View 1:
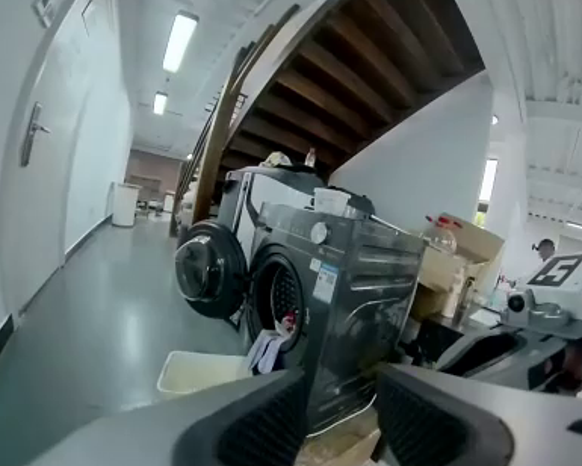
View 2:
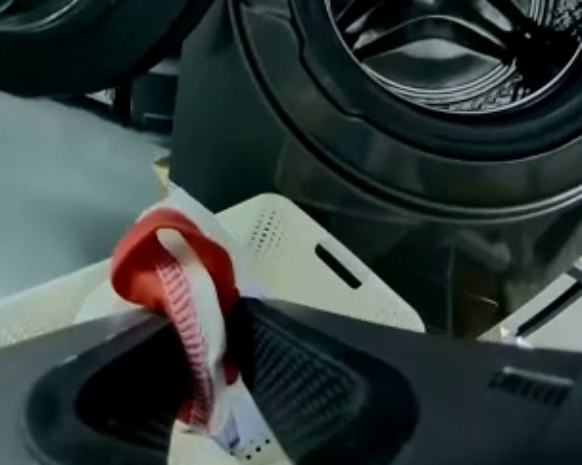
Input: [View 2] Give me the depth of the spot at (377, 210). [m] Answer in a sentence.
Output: The camera is 0.4 m from the spot at (377, 210).
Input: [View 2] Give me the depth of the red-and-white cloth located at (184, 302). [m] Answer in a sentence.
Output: The depth is 0.1 m.
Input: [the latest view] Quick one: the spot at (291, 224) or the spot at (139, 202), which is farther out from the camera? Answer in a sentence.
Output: The spot at (139, 202) lies farther out.
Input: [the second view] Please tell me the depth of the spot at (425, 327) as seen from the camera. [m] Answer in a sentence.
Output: The camera is 0.5 m from the spot at (425, 327).
